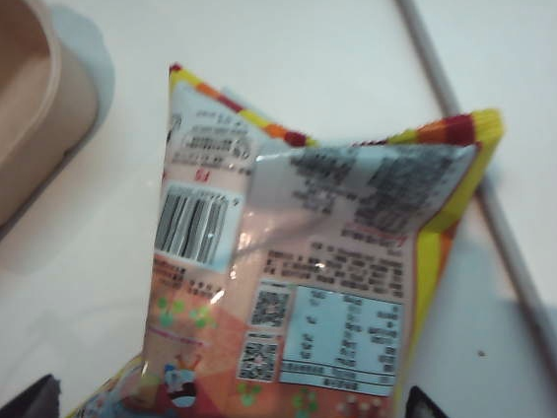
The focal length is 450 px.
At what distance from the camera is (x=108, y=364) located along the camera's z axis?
256 mm

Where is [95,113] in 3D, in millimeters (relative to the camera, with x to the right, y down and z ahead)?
(-111, -58, 272)

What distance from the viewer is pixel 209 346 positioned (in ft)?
0.46

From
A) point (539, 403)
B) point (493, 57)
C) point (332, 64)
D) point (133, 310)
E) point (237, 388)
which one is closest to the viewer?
point (237, 388)

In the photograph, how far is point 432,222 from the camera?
0.537 feet

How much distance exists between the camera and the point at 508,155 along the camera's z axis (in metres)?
0.19

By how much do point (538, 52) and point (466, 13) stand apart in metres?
0.04

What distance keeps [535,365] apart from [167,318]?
146mm

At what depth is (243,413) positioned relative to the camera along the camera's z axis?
14.0 centimetres

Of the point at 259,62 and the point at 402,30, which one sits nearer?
the point at 402,30

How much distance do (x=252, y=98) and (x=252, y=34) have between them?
1.45 inches

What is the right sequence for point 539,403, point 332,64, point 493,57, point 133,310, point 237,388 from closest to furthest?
point 237,388 → point 539,403 → point 493,57 → point 332,64 → point 133,310

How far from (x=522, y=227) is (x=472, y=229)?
1.9 centimetres

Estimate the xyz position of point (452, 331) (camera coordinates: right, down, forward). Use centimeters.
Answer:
(7.4, 5.2, 19.2)

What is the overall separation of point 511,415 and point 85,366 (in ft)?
0.73

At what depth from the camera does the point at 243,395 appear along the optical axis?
0.459 feet

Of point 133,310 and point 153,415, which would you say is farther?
point 133,310

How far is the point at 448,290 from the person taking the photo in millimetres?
195

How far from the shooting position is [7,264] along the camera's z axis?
11.65 inches

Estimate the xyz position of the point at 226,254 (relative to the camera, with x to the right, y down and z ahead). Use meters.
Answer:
(-0.017, 0.015, 0.144)

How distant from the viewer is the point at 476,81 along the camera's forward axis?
20.2 centimetres

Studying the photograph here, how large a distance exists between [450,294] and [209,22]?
196 millimetres
